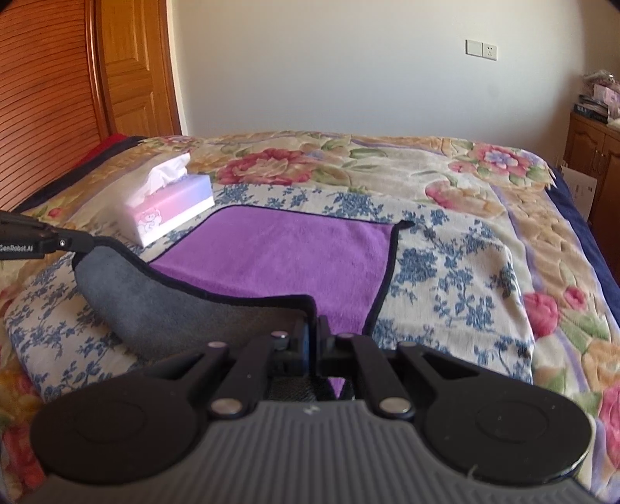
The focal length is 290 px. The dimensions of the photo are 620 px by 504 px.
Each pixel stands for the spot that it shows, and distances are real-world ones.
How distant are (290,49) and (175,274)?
1546mm

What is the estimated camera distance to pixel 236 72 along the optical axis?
4.827 feet

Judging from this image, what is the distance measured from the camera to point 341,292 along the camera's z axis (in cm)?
27.7

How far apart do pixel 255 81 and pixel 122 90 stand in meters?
0.829

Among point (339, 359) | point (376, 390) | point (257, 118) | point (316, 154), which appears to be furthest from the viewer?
point (257, 118)

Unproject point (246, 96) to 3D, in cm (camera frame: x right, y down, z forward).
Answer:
(-41.0, -97.9, 155.9)

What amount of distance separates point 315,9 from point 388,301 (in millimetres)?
1607

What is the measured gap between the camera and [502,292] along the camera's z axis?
26.1cm

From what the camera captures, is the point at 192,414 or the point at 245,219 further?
the point at 245,219

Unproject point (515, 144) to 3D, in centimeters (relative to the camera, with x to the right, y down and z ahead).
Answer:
(110.9, -59.9, 118.8)

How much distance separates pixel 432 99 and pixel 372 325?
57.24 inches

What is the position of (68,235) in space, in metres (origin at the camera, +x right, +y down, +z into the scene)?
(-0.211, -0.016, 0.182)

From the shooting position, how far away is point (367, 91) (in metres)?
1.342

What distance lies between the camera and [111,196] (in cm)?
59.7

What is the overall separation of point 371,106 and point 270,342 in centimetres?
157.5

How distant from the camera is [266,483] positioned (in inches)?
1.40

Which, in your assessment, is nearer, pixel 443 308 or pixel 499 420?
pixel 499 420

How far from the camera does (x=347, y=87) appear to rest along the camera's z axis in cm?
135.9

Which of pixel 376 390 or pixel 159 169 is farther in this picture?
pixel 159 169

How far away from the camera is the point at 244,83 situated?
150.4cm

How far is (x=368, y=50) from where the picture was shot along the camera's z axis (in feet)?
3.934

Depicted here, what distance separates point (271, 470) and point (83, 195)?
0.850m

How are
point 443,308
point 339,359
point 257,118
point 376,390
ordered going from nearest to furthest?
1. point 376,390
2. point 339,359
3. point 443,308
4. point 257,118
